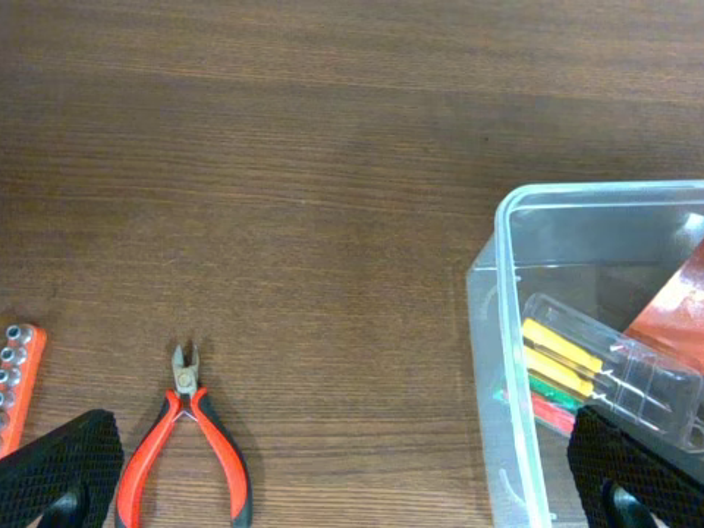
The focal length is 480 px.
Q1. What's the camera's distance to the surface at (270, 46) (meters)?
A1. Its depth is about 0.375m.

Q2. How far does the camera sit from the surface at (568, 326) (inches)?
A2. That's 12.2in.

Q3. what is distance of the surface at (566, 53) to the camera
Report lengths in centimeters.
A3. Roughly 38.2cm from the viewpoint.

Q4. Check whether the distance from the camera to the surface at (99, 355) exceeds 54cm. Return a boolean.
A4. False

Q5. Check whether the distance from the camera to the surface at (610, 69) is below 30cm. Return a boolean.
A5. False

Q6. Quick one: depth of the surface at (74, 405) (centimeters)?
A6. Approximately 28.6cm.

